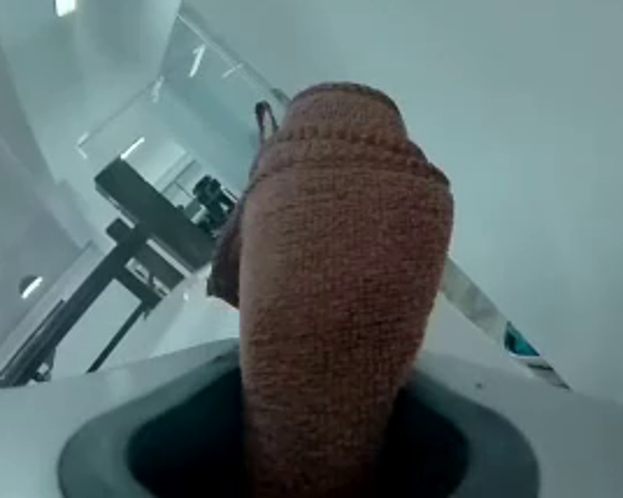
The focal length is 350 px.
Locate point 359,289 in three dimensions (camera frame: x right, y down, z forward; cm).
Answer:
(1.0, 0.8, 7.2)

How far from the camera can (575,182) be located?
0.838 feet

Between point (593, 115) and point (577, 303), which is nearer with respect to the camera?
point (593, 115)

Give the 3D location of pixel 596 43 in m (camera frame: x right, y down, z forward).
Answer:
(0.187, -0.121, 0.163)

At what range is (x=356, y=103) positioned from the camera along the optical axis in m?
0.089

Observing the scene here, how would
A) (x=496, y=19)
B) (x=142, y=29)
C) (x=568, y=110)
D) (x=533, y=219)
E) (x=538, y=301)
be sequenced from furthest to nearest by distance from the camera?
(x=142, y=29) > (x=538, y=301) > (x=533, y=219) > (x=568, y=110) > (x=496, y=19)

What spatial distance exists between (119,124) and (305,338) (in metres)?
4.478

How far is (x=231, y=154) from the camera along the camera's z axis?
4404 millimetres

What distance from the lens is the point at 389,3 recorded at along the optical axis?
0.699 ft

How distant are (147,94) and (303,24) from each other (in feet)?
14.560

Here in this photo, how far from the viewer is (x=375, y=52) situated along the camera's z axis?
253 millimetres

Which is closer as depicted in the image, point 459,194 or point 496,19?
point 496,19

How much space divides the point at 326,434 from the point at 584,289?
412 millimetres

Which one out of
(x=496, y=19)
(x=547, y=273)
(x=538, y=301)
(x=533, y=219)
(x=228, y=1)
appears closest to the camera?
(x=496, y=19)

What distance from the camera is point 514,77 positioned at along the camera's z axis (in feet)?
0.701

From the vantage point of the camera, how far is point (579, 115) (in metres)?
0.208

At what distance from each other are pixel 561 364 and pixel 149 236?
4.558 feet

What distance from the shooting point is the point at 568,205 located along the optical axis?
0.278 meters

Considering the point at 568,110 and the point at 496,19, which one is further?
the point at 568,110

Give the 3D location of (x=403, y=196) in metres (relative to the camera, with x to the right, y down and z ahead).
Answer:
(0.020, -0.011, 0.076)

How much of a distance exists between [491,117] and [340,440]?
26.5 centimetres

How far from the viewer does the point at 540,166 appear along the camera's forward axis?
0.860ft

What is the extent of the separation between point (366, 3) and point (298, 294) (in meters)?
0.247
